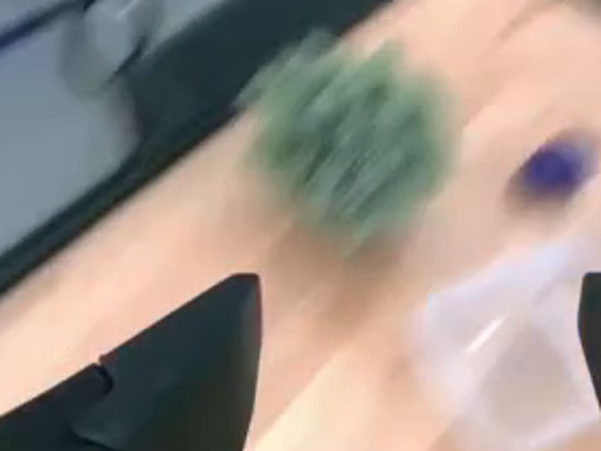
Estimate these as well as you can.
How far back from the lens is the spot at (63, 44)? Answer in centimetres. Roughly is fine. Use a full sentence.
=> The spot at (63, 44) is at a depth of 187 cm.
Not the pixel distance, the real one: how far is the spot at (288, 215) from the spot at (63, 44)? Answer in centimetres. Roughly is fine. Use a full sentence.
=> The distance of the spot at (288, 215) from the spot at (63, 44) is about 151 cm.
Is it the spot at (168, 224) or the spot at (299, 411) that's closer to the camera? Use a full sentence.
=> The spot at (168, 224) and the spot at (299, 411) differ in depth, and the closer of them is the spot at (299, 411).
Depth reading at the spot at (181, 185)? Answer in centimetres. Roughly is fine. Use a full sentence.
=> The range from the camera to the spot at (181, 185) is 58 cm.
